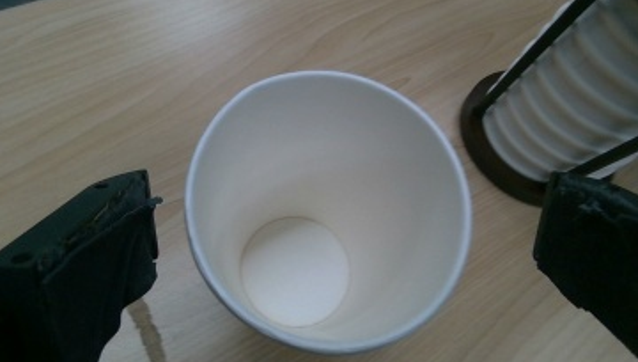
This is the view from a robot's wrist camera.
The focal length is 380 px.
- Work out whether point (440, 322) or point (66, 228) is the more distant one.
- point (440, 322)
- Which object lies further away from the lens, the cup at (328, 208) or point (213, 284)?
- the cup at (328, 208)
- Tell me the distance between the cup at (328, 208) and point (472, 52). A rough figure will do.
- 200 millimeters
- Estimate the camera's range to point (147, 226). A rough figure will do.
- 80 millimeters
